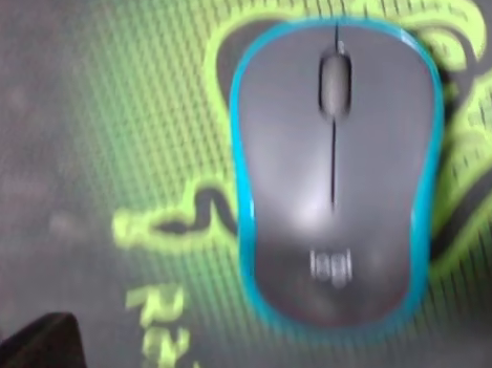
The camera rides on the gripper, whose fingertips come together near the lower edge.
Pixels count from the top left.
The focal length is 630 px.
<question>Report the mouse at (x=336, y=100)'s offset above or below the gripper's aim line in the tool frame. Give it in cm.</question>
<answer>up: 3.4 cm</answer>
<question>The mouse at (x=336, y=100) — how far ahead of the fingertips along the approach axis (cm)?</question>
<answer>approx. 5.9 cm</answer>
